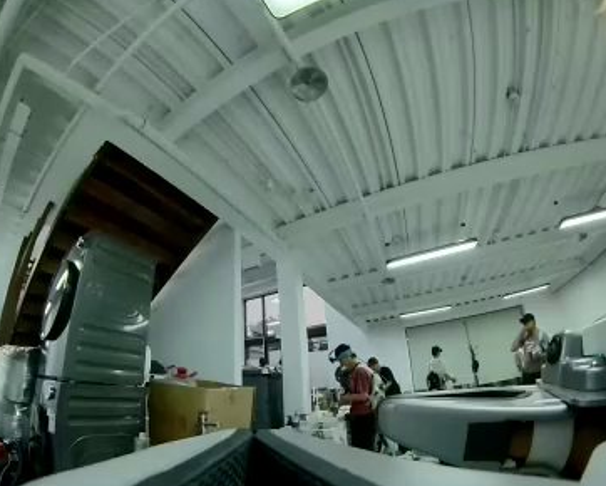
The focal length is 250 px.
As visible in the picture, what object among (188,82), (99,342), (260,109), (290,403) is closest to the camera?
(99,342)

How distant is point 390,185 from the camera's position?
2549 millimetres

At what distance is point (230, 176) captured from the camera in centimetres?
215.5

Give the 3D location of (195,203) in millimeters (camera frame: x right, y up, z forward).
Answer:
(-992, 404, 2277)

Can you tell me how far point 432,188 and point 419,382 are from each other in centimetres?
365.2

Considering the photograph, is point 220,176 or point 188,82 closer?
point 188,82

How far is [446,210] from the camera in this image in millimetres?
2911

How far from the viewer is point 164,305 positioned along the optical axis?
2.303 metres

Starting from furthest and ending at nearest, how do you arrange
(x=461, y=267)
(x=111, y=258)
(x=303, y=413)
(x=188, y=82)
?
1. (x=461, y=267)
2. (x=303, y=413)
3. (x=188, y=82)
4. (x=111, y=258)

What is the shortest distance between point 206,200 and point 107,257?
3.337ft

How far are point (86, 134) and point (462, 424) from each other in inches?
79.12

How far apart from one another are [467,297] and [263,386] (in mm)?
4234

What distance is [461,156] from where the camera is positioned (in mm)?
2259

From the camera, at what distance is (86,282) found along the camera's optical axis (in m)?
0.967

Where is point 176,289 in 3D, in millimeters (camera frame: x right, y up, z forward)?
(-1292, -437, 2353)

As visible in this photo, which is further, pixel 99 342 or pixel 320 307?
pixel 320 307

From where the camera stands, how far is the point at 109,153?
1.529 meters

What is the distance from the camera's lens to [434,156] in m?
2.265

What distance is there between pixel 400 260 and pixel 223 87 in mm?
2685

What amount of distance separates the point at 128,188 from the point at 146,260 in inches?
31.71

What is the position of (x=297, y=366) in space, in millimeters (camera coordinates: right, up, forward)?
(-25, -1244, 2384)

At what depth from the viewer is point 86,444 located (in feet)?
2.052

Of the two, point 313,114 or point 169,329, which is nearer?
point 313,114
